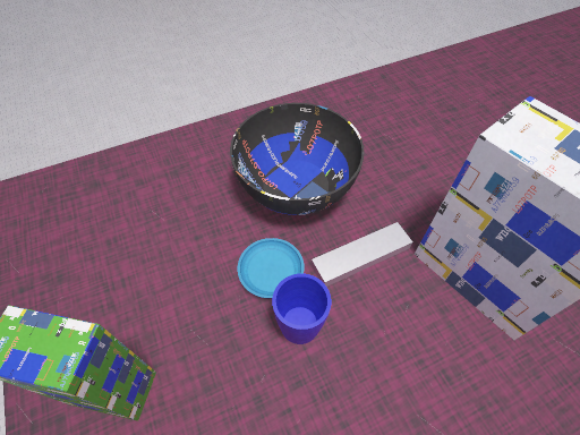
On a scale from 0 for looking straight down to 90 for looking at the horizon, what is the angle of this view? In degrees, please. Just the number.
34
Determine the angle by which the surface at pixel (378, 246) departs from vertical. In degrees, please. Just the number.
90
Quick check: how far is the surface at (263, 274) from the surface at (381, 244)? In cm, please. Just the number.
15.7
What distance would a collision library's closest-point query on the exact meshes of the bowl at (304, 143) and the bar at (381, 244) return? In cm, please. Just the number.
5.3
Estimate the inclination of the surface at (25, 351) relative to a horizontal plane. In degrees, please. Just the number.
0
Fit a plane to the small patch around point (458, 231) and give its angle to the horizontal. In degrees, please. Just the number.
90
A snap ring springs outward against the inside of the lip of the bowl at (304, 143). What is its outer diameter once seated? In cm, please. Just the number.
16.8
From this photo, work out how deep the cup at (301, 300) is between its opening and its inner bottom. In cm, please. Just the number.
7.0
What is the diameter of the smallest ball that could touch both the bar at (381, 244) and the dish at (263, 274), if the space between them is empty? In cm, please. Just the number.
1.0
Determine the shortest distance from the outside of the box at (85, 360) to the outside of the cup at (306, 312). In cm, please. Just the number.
13.8
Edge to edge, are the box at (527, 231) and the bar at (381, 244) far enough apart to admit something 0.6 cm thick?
yep
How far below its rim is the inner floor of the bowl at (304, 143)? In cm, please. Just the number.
7.8
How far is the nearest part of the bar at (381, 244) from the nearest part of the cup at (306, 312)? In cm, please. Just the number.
3.2
